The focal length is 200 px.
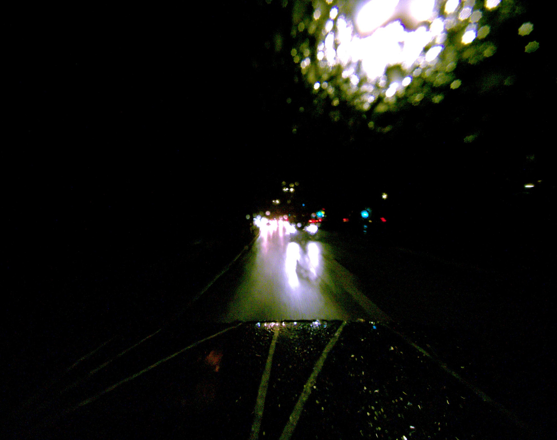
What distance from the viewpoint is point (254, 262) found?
7.52 meters

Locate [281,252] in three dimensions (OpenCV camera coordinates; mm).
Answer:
(110, 1467, 9531)

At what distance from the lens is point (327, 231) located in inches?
807

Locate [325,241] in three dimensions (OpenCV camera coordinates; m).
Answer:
(3.11, 1.32, 13.37)

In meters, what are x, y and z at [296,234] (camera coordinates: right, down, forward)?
(1.25, 0.96, 14.98)

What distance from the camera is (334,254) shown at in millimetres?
8638

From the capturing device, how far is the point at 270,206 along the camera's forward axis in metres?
69.6

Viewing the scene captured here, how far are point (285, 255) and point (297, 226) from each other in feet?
20.9

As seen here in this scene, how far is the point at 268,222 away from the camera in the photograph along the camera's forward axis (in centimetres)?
4546

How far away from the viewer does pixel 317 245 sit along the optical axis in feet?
39.2

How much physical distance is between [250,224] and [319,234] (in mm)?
9004

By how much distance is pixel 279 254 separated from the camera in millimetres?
8909

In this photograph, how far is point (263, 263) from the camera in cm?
741

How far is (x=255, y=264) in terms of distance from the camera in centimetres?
734
